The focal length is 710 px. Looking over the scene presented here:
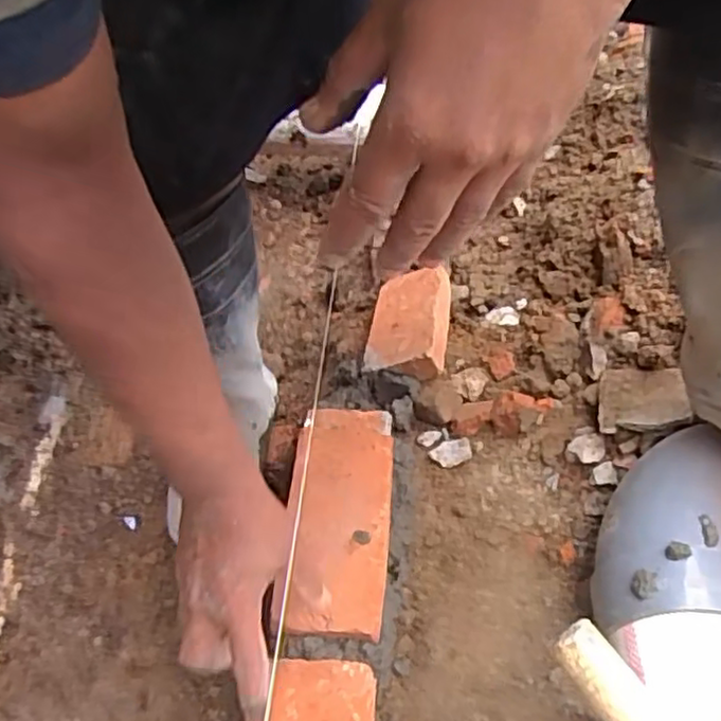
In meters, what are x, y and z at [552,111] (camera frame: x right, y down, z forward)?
(0.076, -0.099, 0.277)

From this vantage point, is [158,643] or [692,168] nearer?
[692,168]

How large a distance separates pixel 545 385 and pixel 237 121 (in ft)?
1.470

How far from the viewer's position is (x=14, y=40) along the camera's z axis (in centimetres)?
27.4

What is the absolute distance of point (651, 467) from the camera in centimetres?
66.2

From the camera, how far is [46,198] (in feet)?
1.152

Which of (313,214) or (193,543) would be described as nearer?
(193,543)

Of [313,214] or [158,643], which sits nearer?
[158,643]

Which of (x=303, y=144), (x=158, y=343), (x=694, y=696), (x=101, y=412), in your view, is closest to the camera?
(x=158, y=343)

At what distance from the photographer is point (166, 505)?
882mm

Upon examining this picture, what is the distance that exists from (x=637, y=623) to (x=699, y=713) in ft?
0.243

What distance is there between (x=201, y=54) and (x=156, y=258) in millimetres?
228

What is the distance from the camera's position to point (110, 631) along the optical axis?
80.0 cm

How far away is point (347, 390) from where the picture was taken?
844 millimetres

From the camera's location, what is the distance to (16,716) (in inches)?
29.73

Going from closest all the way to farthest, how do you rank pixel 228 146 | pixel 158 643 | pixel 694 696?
pixel 694 696, pixel 228 146, pixel 158 643

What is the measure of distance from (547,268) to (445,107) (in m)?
0.670

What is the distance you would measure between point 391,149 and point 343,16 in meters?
0.425

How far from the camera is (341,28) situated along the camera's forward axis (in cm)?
63.9

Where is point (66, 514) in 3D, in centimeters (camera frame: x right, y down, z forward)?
(-35.6, 18.7, 89.6)

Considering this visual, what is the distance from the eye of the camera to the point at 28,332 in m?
1.055

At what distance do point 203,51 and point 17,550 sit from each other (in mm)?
611

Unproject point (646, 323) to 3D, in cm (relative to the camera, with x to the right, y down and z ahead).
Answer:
(32.0, -4.1, 77.2)
